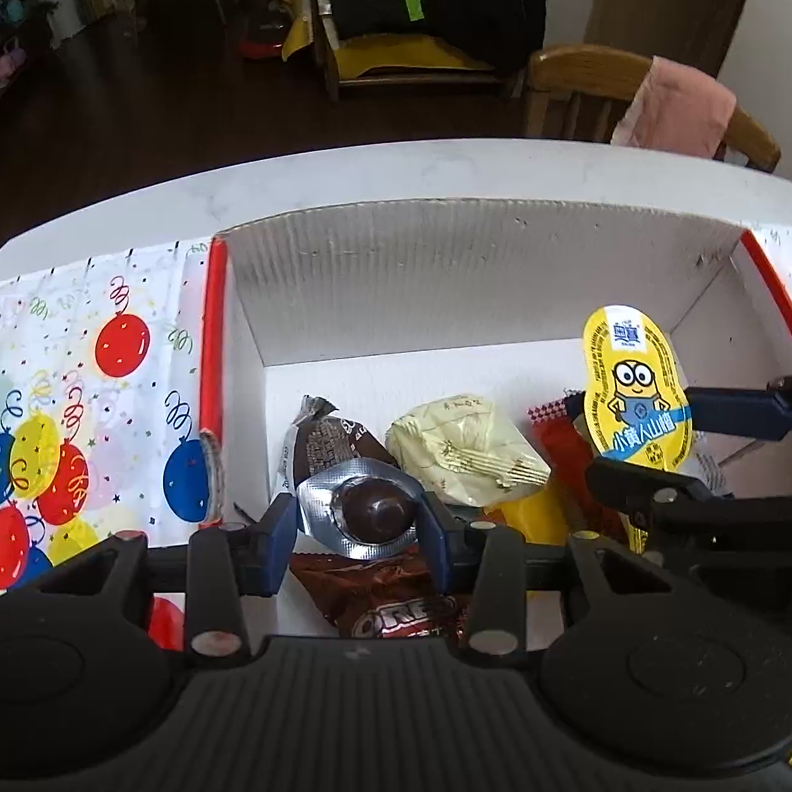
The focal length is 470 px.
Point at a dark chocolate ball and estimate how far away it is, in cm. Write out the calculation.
Pixel: (377, 507)
Edges: (343, 516), (414, 503)
Apparent size = sqrt((414 - 343)^2 + (516 - 503)^2) = 72 px
Actual size: about 2.4 cm
Depth = focal length * actual size / apparent size = 470 * 2.4 / 72 = 15.7 cm
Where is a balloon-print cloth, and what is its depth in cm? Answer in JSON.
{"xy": [64, 430], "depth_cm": 25.6}
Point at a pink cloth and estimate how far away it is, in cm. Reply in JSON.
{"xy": [682, 111], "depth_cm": 48.3}
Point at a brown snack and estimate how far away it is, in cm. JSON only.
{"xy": [369, 599], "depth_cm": 15.5}
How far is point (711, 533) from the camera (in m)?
0.09
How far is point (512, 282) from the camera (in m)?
0.23
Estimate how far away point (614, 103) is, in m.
0.54
